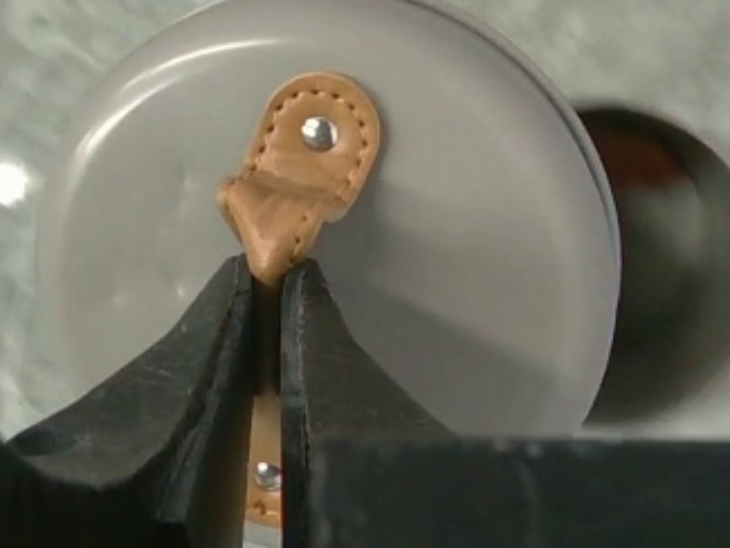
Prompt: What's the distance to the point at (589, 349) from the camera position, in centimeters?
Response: Approximately 15.8 cm

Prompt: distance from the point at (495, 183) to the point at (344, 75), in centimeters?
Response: Approximately 3.0 cm

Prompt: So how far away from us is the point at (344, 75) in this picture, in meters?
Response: Approximately 0.142 m

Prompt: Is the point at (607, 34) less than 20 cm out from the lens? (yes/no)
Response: No

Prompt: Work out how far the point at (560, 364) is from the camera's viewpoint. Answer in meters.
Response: Approximately 0.157 m

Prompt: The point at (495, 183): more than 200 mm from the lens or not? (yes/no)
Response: No

